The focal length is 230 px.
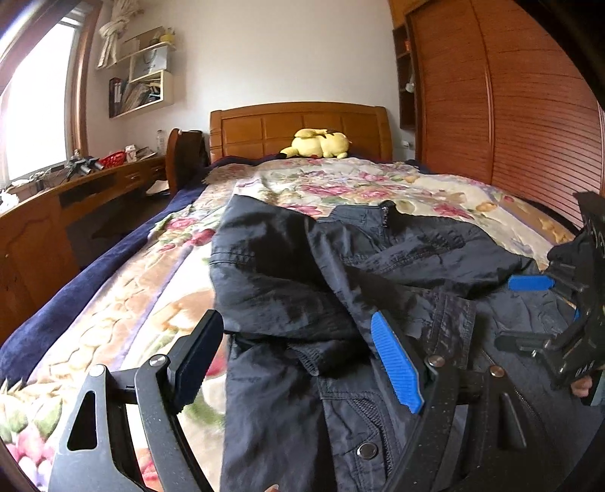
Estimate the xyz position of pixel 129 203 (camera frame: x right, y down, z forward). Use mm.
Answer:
(-1055, -324, 1181)

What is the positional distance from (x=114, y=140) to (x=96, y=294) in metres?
1.786

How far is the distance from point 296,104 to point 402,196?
1.258 meters

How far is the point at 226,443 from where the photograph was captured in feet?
0.398

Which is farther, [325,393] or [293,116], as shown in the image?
[293,116]

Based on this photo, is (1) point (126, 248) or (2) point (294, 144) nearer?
(1) point (126, 248)

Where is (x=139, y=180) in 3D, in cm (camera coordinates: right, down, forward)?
(-102.9, -48.8, 123.2)

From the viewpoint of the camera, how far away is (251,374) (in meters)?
0.179

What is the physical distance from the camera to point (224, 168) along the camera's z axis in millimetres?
1347

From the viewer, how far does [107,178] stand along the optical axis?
3.039 feet

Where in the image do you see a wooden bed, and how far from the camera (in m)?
(298,125), 1.548 m

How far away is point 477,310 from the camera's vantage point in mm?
217

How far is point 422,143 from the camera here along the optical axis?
4.379 ft

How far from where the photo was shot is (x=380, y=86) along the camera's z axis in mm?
1489

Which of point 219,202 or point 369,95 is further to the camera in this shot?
point 369,95

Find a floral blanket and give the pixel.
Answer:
(340,182)

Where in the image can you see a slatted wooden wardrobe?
[510, 113]

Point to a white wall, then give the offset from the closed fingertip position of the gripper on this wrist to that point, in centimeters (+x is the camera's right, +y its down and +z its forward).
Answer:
[284,56], offset (-9.0, -158.6, 121.2)

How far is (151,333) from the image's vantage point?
0.794ft

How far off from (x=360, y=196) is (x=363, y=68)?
1.529 meters

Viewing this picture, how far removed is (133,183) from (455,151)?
197.5 cm
